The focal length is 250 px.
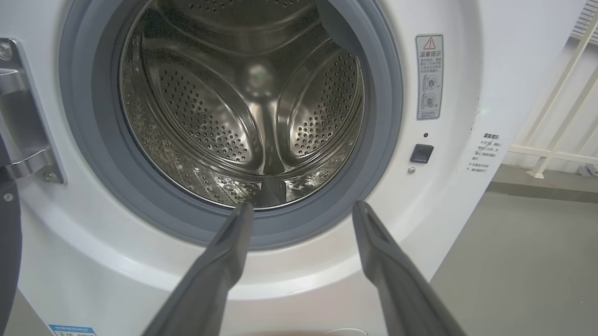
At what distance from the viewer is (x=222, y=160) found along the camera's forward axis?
2.239 ft

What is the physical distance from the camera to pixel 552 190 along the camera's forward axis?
137.0 centimetres

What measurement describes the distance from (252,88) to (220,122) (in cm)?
11.9

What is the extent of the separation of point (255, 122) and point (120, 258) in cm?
41.9

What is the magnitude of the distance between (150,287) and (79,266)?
90mm

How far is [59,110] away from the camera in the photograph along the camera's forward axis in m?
0.241

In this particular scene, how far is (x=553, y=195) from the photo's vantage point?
4.531 feet

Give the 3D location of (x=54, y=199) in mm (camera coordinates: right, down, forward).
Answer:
(-283, 36, 279)

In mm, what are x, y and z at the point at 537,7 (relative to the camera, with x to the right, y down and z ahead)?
(214, -145, 216)

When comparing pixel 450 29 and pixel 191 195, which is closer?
pixel 450 29

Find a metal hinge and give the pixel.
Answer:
[19,108]

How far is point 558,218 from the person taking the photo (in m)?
1.189

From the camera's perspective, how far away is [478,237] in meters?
0.964

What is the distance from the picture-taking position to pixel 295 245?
349 millimetres

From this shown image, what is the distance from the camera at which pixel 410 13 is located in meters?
0.230

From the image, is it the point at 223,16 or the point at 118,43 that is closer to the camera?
the point at 118,43

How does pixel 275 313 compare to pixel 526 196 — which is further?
pixel 526 196

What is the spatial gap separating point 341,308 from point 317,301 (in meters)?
0.049
